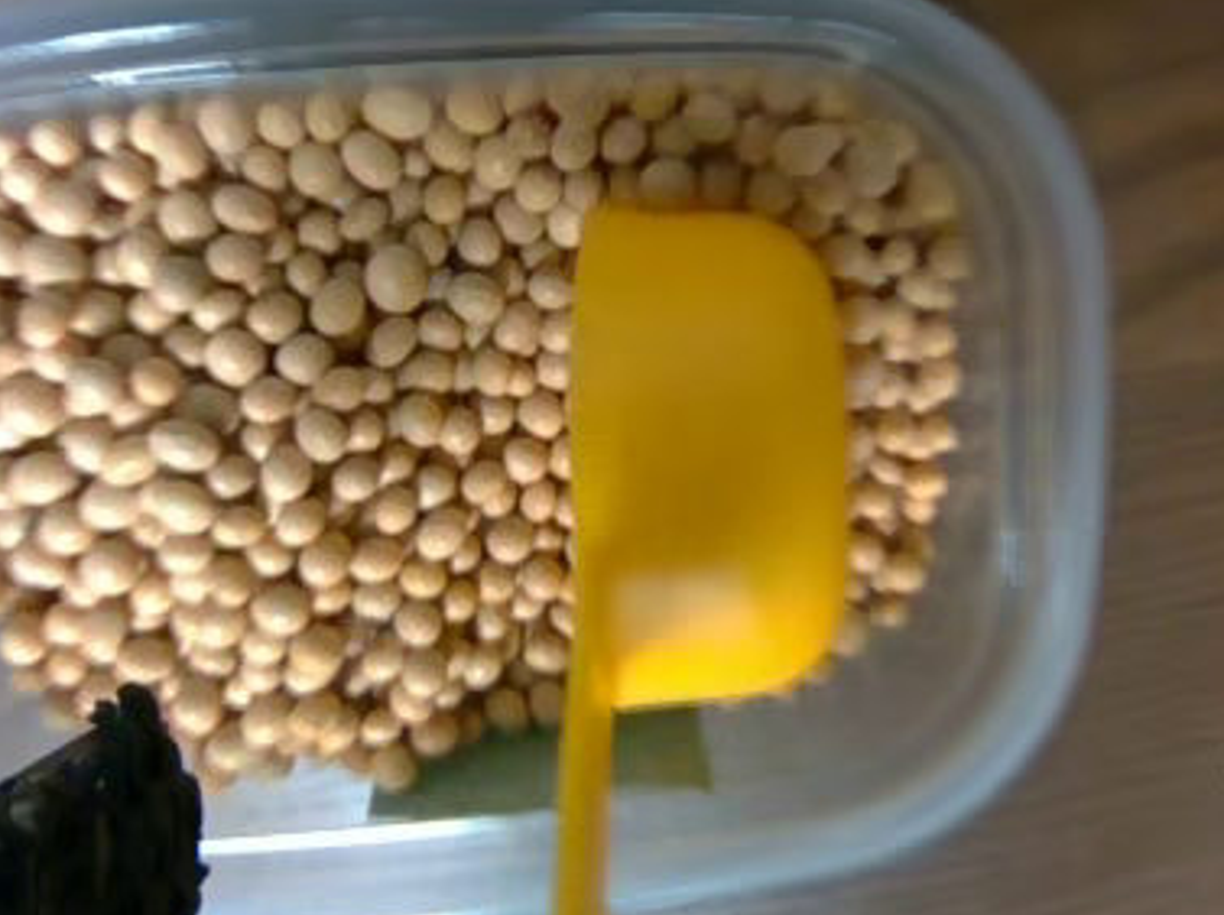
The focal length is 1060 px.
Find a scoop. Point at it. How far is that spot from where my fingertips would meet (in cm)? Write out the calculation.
Where the fingertips would meet: at (675, 774), depth ≈ 9.5 cm
Scoop: at (706, 394), depth ≈ 12.3 cm
Forward = object depth - fingertip depth = 12.3 - 9.5 = 2.8 cm
Right of the fingertips ≈ 0.3 cm
Down from the fingertips ≈ -3.4 cm
Total distance = √(forward² + right² + down²) = √(2.8² + 0.3² + (-3.4)²) = 4.4 cm
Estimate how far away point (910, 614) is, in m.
0.154
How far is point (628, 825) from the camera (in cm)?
14.5
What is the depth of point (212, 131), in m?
0.127
